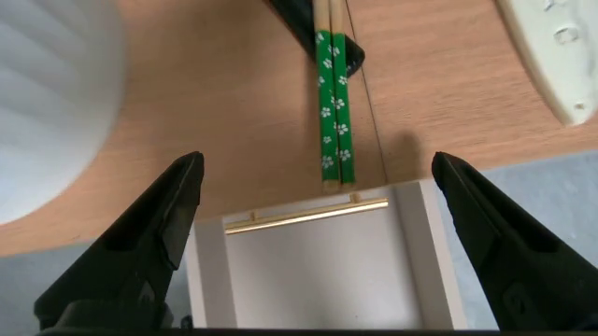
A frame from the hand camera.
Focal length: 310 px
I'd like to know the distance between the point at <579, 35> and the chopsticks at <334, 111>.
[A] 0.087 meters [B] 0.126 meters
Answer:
[B]
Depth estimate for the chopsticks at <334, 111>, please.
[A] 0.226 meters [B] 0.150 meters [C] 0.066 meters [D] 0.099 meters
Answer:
[B]
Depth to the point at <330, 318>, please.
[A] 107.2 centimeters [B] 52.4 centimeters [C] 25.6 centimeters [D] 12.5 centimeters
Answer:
[B]
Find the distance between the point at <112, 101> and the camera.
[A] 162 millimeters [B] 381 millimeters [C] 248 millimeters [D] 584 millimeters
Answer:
[A]
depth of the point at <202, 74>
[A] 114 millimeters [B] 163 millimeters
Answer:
[B]
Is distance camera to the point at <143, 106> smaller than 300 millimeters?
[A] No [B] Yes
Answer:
[B]
